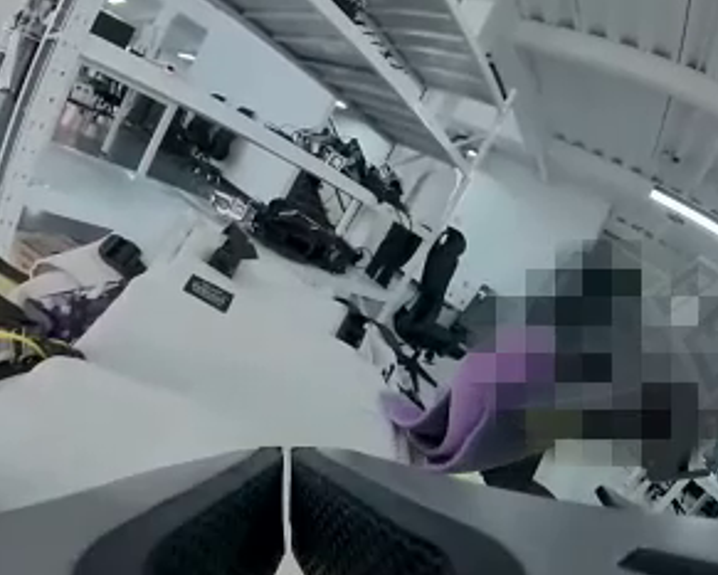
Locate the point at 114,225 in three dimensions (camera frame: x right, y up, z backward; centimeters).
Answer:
(-62.6, 15.9, -82.2)

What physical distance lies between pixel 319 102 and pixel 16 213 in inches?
167.45

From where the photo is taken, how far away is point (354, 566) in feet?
0.258

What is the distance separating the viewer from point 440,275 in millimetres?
2623

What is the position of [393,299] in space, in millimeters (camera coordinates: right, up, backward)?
(214, -76, -2329)

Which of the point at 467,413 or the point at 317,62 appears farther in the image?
the point at 317,62

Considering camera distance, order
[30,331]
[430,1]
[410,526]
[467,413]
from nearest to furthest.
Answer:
[410,526] < [30,331] < [467,413] < [430,1]

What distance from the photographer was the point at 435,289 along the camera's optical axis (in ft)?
8.687

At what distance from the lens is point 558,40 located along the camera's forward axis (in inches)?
94.49

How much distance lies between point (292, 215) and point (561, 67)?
2958 millimetres

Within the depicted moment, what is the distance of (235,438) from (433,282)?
251.6cm

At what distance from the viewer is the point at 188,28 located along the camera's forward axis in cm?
460.6

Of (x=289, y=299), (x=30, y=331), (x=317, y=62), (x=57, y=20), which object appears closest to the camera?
(x=30, y=331)

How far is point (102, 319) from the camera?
0.230 metres

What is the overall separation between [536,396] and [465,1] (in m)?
2.958

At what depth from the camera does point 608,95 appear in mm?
2877

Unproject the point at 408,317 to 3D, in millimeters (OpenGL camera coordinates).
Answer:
(355, -213, -2717)

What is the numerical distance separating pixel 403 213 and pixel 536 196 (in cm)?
401.2

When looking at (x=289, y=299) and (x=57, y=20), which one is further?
(x=57, y=20)

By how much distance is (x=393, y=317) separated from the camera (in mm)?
2874

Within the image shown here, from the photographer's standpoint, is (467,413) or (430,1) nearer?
(467,413)

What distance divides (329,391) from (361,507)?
23.3 cm

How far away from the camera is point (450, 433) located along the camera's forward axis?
285mm
